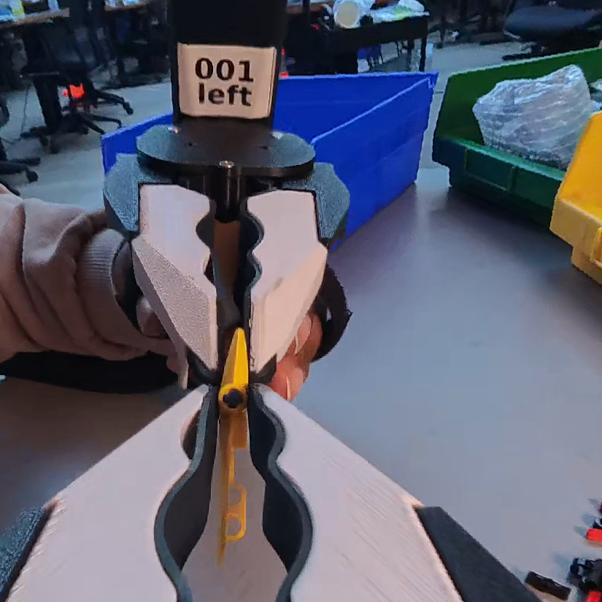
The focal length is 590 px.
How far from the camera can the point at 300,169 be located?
24.9 centimetres

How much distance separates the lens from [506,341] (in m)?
0.399

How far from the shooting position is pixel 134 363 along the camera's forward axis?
37.8cm

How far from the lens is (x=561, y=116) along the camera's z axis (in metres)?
0.536

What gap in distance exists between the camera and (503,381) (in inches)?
14.03

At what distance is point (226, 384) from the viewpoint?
5.69 inches

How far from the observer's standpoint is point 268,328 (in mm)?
166
